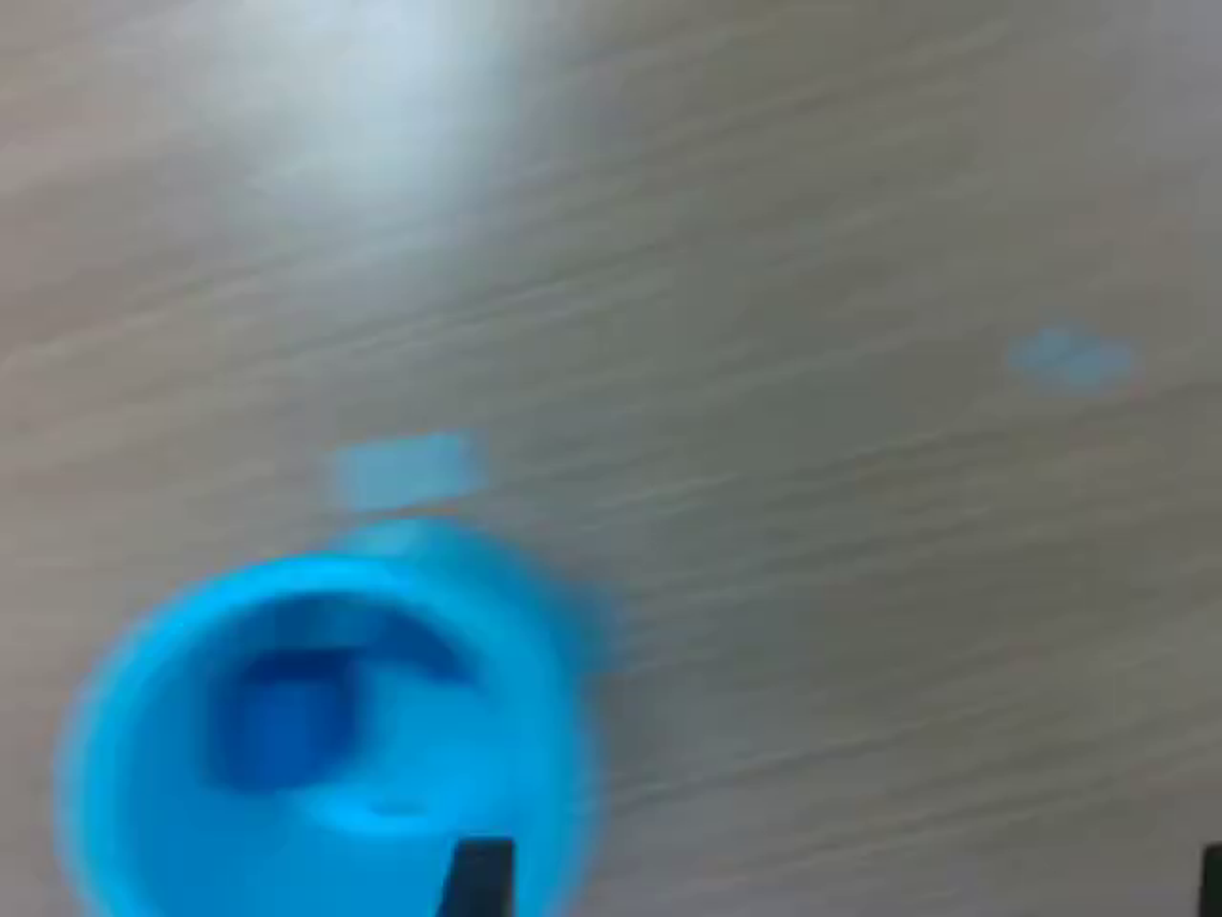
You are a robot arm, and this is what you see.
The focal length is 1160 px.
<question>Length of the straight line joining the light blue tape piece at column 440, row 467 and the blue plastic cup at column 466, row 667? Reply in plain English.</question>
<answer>Just about 51 millimetres.</answer>
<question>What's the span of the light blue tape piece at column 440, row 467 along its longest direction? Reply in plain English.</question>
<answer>Roughly 37 millimetres at its longest.</answer>
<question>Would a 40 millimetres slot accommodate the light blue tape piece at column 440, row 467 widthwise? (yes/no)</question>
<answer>Yes.</answer>
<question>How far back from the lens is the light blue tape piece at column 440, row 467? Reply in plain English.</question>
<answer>Depth: 289 millimetres.</answer>
